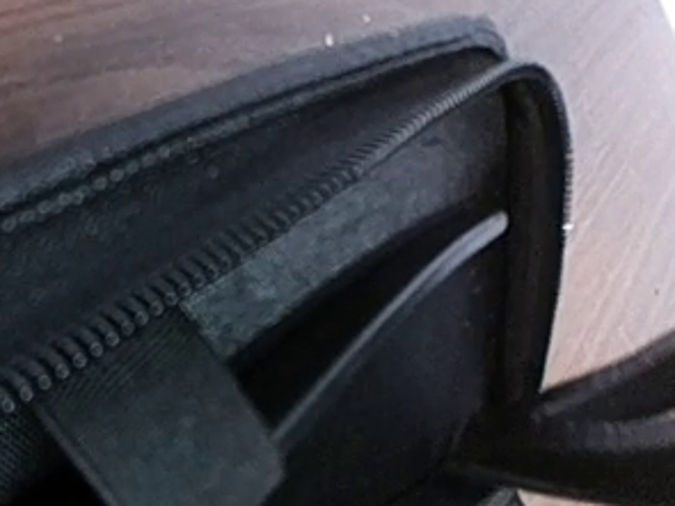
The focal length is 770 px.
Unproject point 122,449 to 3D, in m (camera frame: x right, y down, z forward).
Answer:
(-0.018, 0.017, 0.063)

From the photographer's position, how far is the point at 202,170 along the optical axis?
76mm

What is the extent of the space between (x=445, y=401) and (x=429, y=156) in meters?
0.047

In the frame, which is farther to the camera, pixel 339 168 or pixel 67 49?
pixel 67 49

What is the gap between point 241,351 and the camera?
0.091 metres

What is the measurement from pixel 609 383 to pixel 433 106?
65 mm

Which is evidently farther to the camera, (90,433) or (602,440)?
(602,440)

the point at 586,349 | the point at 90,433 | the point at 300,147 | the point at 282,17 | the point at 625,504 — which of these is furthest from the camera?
the point at 586,349

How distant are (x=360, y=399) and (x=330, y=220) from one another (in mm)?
31

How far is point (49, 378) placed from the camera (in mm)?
58

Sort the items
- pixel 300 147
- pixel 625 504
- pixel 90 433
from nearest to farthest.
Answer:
pixel 90 433 < pixel 300 147 < pixel 625 504

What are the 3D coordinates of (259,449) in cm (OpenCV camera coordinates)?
(-0.8, 1.9, 7.3)

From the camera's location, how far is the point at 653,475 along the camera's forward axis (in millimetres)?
105

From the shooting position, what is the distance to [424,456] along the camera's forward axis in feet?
0.453

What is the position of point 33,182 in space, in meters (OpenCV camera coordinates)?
(-0.026, -0.007, 0.062)

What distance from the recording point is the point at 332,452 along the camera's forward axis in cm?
11.5

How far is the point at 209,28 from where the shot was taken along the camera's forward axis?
163 millimetres

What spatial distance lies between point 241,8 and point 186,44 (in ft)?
0.077

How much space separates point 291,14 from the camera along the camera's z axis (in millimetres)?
187

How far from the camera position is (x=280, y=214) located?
0.261 feet

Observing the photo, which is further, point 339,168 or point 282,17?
point 282,17
